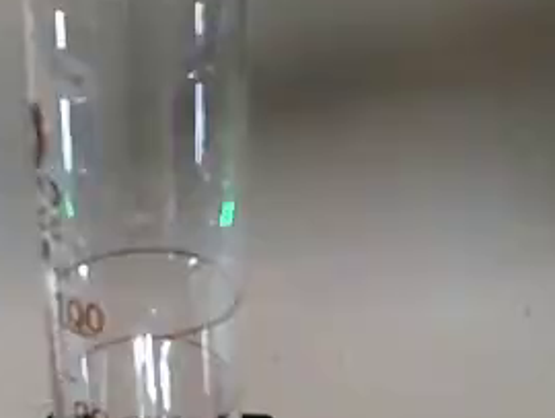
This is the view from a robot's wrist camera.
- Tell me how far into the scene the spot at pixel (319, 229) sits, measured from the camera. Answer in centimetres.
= 45.7
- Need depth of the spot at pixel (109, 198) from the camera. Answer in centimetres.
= 11.5
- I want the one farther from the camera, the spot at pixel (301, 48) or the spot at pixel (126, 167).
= spot at pixel (301, 48)
